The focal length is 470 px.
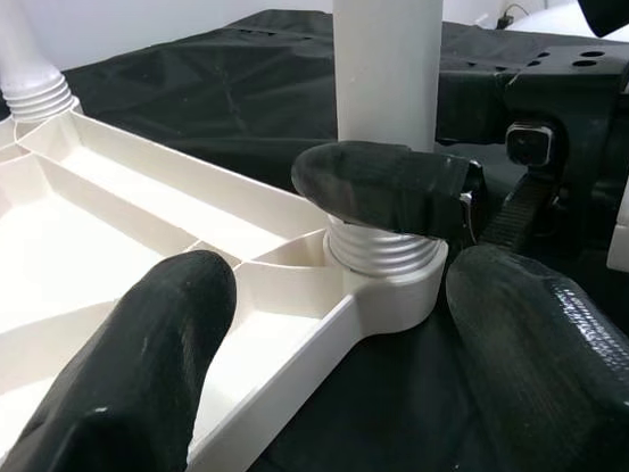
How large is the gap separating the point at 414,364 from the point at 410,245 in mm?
46

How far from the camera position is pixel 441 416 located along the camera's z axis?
0.500ft

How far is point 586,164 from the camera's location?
0.135 metres

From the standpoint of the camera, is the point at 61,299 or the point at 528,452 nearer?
the point at 528,452

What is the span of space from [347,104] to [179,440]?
109 millimetres

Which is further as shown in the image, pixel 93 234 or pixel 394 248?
pixel 93 234

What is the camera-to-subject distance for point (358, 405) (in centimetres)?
15.9

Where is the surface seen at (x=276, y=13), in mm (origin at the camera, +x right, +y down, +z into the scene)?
(-52, -310, 644)

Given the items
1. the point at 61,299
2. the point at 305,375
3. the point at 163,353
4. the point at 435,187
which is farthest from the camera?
the point at 61,299

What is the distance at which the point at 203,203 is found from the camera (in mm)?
269

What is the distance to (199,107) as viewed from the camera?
388mm

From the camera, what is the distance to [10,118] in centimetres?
33.5

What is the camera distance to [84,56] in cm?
49.9

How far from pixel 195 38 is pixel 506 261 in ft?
1.841

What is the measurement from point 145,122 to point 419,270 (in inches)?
11.73

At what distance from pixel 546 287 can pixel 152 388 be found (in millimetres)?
60

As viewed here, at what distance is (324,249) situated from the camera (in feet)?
0.611

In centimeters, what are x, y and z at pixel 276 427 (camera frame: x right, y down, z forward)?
(-1.2, 6.3, 15.0)

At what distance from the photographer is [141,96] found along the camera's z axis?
0.422 metres

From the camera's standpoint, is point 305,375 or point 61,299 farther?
point 61,299

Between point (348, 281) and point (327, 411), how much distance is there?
1.82 inches

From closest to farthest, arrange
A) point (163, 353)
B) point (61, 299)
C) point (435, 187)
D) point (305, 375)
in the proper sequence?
point (163, 353), point (435, 187), point (305, 375), point (61, 299)

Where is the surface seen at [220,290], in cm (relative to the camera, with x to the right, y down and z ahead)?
(-1.9, 1.1, 9.0)
